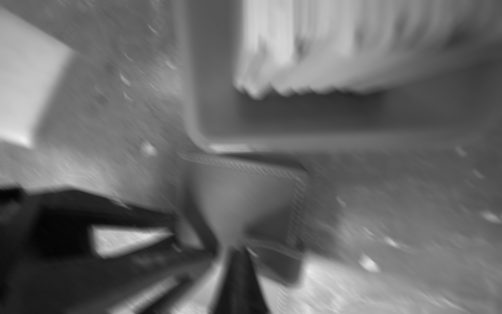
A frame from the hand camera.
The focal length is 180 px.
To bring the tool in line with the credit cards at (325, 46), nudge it right.
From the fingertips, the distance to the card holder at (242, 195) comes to 3.1 cm.
